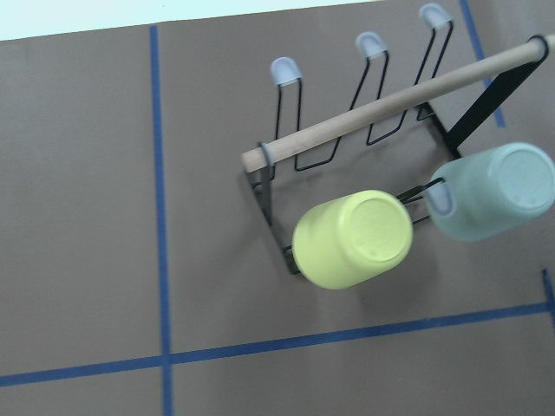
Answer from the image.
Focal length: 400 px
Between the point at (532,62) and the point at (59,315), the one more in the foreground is the point at (532,62).
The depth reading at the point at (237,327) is 410 millimeters.
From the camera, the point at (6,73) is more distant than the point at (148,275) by 64 millimeters.
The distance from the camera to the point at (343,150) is 461 millimeters.
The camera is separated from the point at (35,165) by 453 millimeters.
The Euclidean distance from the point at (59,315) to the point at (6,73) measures 303 millimeters.
